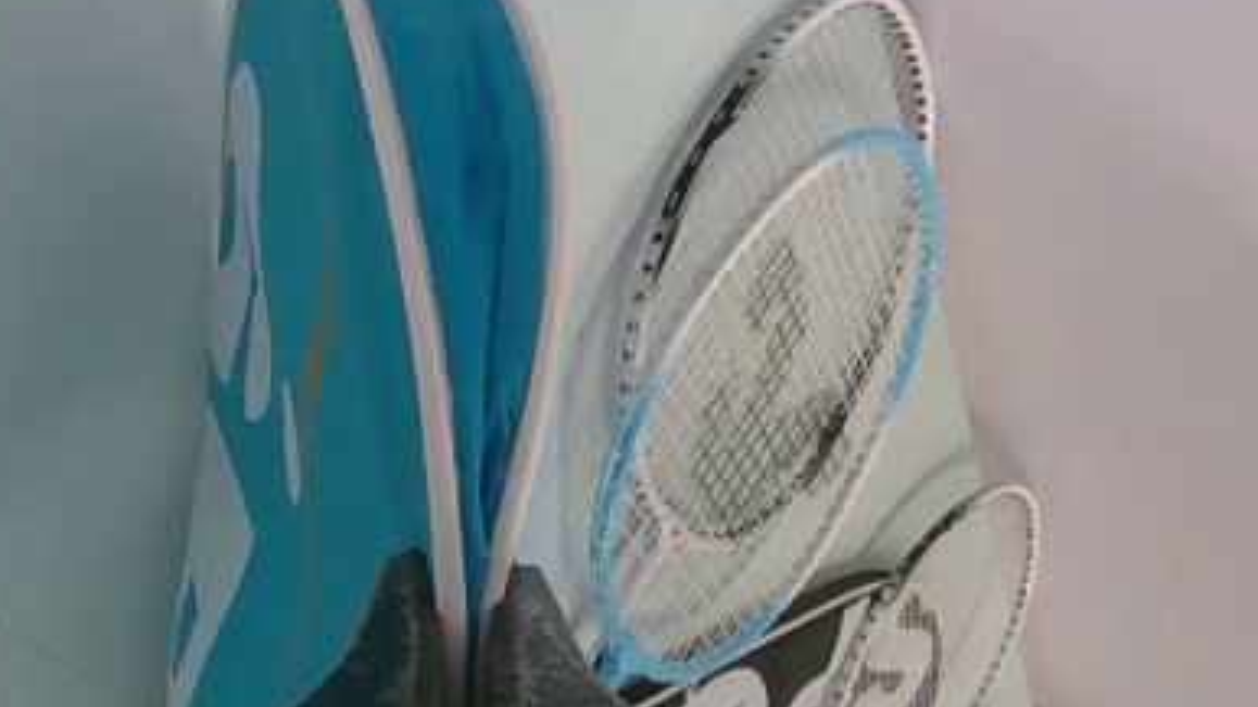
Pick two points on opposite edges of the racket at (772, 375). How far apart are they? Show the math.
Actual span ≈ 23.8 cm
Endpoints: (647, 676), (875, 132)
Apparent span = sqrt((875 - 647)^2 + (676 - 132)^2) = 590 px
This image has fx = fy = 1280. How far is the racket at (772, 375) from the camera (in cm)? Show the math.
Depth = focal length * actual span / apparent span = 1280 * 23.8 / 590 = 51.6 cm
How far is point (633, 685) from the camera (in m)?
0.522
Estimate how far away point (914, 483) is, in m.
0.701
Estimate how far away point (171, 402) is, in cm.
32.9
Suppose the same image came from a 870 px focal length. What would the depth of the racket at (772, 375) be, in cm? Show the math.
Depth = focal length * actual span / apparent span = 870 * 23.8 / 590 = 35.1 cm
